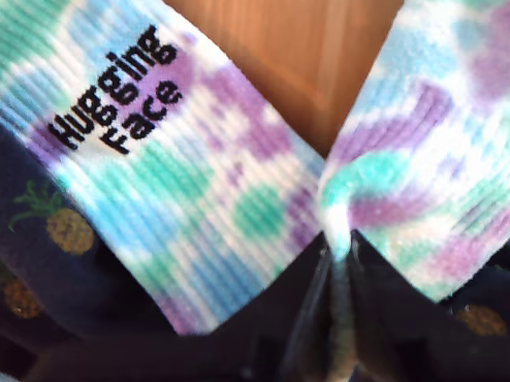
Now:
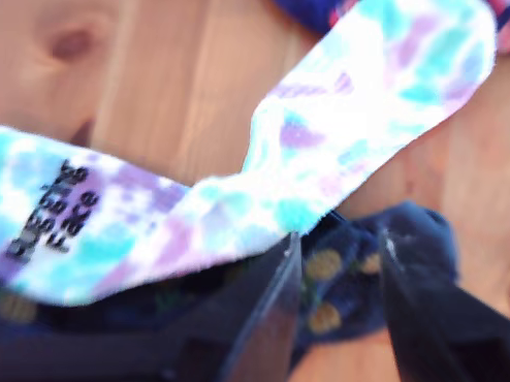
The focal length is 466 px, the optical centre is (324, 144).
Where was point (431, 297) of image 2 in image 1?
on the gripper
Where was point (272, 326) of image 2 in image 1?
on the gripper
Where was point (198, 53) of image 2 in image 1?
out of view
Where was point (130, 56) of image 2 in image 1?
out of view
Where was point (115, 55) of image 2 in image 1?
out of view
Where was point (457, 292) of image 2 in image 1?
on the gripper
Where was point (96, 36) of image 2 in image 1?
out of view
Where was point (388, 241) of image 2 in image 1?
on the gripper
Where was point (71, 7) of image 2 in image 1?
out of view
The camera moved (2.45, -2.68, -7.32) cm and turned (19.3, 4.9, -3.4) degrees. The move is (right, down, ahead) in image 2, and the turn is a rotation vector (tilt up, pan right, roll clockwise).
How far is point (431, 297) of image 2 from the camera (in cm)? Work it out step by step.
In image 1: it moves with the camera, so can't triangulate
Estimated depth: about 9.1 cm
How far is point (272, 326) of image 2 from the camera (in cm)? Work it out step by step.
In image 1: it moves with the camera, so can't triangulate
Estimated depth: about 9.5 cm
